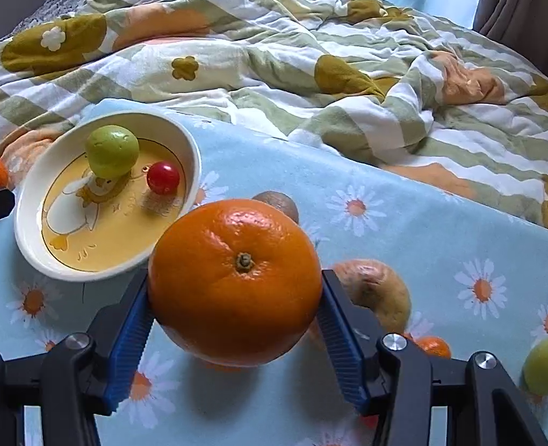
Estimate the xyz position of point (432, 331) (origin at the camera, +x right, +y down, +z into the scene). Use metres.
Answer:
(0.132, 0.091, 0.241)

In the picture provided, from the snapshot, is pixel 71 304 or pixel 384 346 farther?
pixel 71 304

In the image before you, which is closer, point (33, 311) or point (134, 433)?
point (134, 433)

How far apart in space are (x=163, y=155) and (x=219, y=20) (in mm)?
652

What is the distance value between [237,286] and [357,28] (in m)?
1.01

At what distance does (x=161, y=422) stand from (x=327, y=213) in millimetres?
225

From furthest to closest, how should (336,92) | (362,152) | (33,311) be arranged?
(336,92)
(362,152)
(33,311)

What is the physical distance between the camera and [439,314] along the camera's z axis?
9.79 inches

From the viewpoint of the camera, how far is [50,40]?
653 mm

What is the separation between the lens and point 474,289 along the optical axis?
0.847ft

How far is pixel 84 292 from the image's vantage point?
254 millimetres

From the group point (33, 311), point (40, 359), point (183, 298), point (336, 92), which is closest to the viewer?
point (40, 359)

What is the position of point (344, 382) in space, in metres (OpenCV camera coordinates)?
(0.020, 0.042, 0.079)

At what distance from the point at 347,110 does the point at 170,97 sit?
0.40m

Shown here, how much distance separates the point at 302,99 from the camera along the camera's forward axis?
26.02 inches

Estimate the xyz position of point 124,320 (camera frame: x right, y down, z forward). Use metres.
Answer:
(-0.039, 0.027, 0.079)

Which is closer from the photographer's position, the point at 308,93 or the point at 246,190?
the point at 246,190

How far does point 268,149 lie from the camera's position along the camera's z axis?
0.34 m

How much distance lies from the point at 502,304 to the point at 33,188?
484 millimetres

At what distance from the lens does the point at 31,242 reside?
25.0cm

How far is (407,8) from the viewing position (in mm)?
917

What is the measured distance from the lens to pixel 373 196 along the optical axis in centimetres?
31.0

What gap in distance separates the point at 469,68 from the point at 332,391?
2.943 ft
